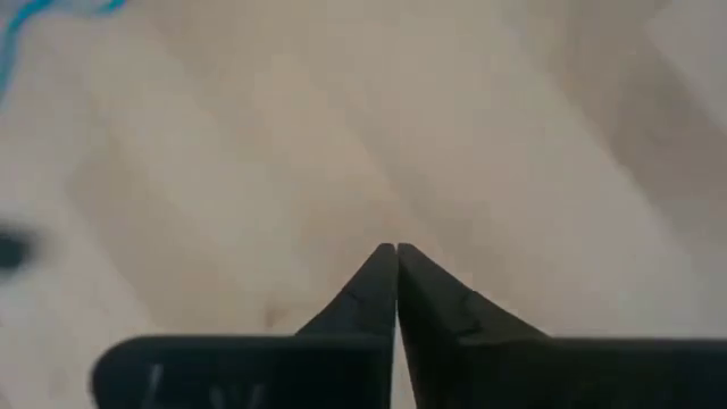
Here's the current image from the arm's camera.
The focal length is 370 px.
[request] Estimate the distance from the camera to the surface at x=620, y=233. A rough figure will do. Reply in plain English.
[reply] In camera coordinates, the surface at x=620, y=233 has a depth of 7 in.
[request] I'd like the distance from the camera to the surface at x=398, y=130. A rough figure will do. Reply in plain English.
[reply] From the look of it, the surface at x=398, y=130 is 7 in from the camera.
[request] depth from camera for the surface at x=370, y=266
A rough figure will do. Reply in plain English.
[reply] Along the camera's viewing axis, the surface at x=370, y=266 is 4 in out.
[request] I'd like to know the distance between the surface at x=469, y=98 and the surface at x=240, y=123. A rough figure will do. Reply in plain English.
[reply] The Euclidean distance from the surface at x=469, y=98 to the surface at x=240, y=123 measures 4 in.
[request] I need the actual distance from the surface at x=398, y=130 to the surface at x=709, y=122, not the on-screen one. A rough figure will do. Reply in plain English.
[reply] From the surface at x=398, y=130 to the surface at x=709, y=122 it is 6 in.
